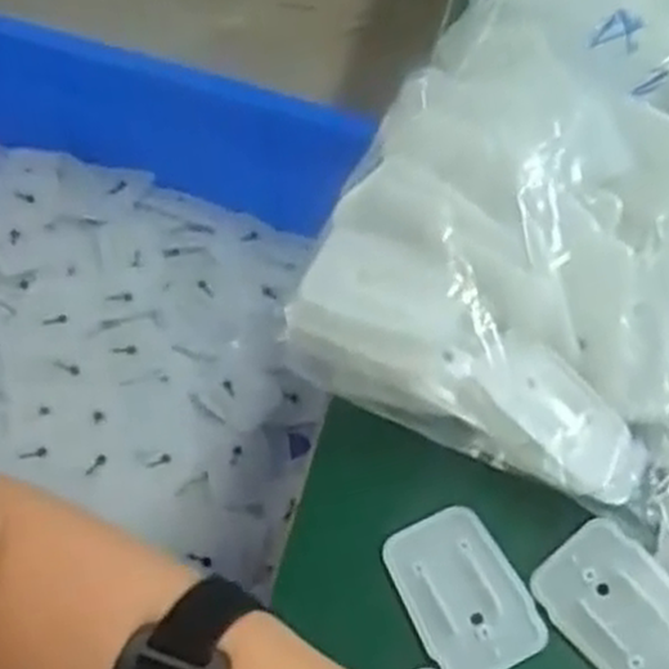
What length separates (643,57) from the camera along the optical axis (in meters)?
0.42

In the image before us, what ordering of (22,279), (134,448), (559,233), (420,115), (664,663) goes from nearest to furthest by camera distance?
1. (664,663)
2. (559,233)
3. (420,115)
4. (134,448)
5. (22,279)

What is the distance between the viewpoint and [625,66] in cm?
41.9

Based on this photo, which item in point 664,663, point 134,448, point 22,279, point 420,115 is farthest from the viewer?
point 22,279

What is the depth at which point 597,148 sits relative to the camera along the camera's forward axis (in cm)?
40.7

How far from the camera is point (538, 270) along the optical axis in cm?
38.5

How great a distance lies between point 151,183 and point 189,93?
0.10 meters

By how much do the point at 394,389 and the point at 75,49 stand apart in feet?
1.52

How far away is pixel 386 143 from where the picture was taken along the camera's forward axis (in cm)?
42.8

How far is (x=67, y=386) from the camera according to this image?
69.1 cm

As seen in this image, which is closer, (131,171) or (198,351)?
(198,351)

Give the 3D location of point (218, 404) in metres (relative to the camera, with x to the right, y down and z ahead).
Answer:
(-0.084, 0.052, 0.719)

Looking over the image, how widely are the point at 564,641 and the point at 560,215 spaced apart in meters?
0.17

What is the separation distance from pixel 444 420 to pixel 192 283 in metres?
0.41

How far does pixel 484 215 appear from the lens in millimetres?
406

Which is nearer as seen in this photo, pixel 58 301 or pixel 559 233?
pixel 559 233

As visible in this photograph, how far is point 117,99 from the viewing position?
0.77 metres

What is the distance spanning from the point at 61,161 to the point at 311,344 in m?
0.48

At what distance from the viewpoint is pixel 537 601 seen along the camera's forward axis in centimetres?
37.1

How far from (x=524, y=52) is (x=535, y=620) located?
0.814 ft

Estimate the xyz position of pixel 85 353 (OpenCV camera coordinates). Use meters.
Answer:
(-0.176, 0.014, 0.709)

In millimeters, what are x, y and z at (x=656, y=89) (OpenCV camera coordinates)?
(138, -105, 406)

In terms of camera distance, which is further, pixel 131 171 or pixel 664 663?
pixel 131 171
